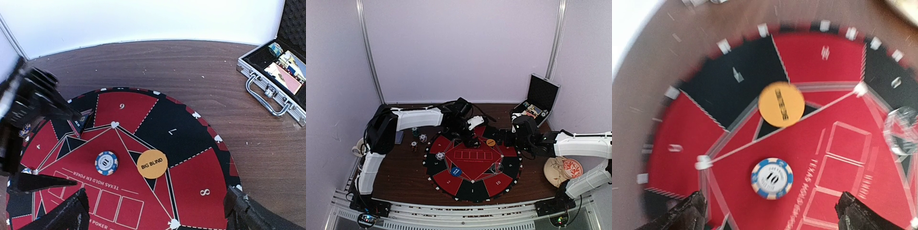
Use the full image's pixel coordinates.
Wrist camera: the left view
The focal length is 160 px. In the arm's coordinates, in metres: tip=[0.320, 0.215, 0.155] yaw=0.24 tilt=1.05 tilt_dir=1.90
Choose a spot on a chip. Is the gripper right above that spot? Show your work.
Chip: at (106, 163)
Going straight down, the gripper lands at: (173, 209)
Error right in the picture: about -0.105 m
Error up in the picture: about 0.073 m
Picture right, in the arm's axes = (cos(yaw), sin(yaw)) = (cos(0.24), sin(0.24)) = (0.971, 0.238)
Picture up, in the arm's axes = (-sin(yaw), cos(yaw)) = (-0.238, 0.971)
Move = error right * picture right + error up * picture up = -0.105 * (0.971, 0.238) + 0.073 * (-0.238, 0.971) = (-0.119, 0.046) m
Target = tip + move = (0.320, 0.215) + (-0.119, 0.046) = (0.201, 0.261) m
Distance to move = sqrt((-0.119)^2 + 0.046^2) = 0.128 m
Lined up (within 0.02 m)? 0.128 >= 0.02, so no
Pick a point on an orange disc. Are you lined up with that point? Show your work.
Orange disc: at (152, 164)
Going straight down, the gripper lands at: (173, 209)
Error right in the picture: about -0.029 m
Error up in the picture: about 0.072 m
Picture right, in the arm's axes = (cos(yaw), sin(yaw)) = (cos(0.24), sin(0.24)) = (0.971, 0.238)
Picture up, in the arm's axes = (-sin(yaw), cos(yaw)) = (-0.238, 0.971)
Move = error right * picture right + error up * picture up = -0.029 * (0.971, 0.238) + 0.072 * (-0.238, 0.971) = (-0.045, 0.063) m
Target = tip + move = (0.320, 0.215) + (-0.045, 0.063) = (0.275, 0.278) m
Distance to move = sqrt((-0.045)^2 + 0.063^2) = 0.077 m
Lined up (within 0.02 m)? 0.077 >= 0.02, so no
